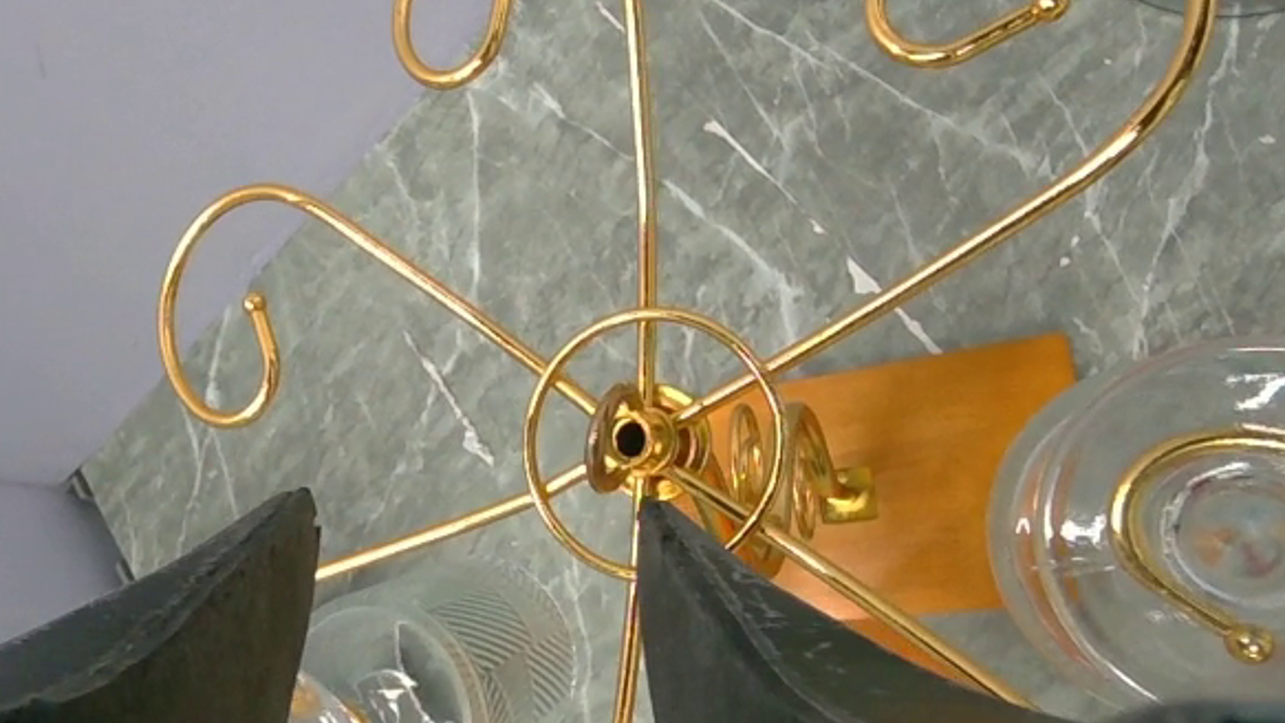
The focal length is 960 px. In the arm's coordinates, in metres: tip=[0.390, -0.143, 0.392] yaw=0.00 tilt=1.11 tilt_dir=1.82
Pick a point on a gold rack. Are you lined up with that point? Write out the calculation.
Gold rack: at (646, 435)
Going straight down, the gripper lands at: (817, 548)
Error right in the image: about 0.013 m (as if seen from straight overhead; perspective puts the point's pixel left of the landing spot)
Error up in the image: about 0.018 m
Image right, in the arm's axes = (cos(yaw), sin(yaw)) = (cos(0.00), sin(0.00)) = (1.000, 0.000)
Image up, in the arm's axes = (-sin(yaw), cos(yaw)) = (0.000, 1.000)
Move = error right * image right + error up * image up = 0.013 * (1.000, 0.000) + 0.018 * (0.000, 1.000) = (0.013, 0.018) m
Target = tip + move = (0.390, -0.143) + (0.013, 0.018) = (0.403, -0.125) m
Length of the move = sqrt(0.013^2 + 0.018^2) = 0.022 m
Lined up (within 0.02 m)? 0.022 >= 0.02, so no
